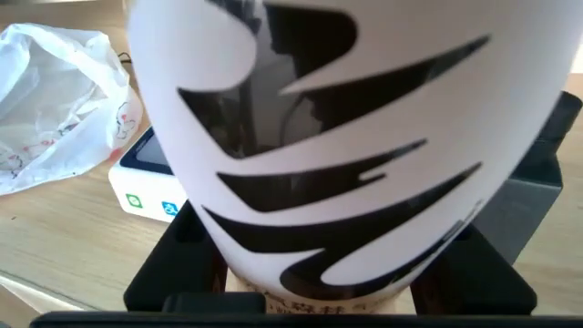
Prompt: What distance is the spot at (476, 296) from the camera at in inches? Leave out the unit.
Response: 2.7

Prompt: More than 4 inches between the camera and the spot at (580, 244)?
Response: Yes.

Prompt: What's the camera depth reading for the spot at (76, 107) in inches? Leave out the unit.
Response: 18.2

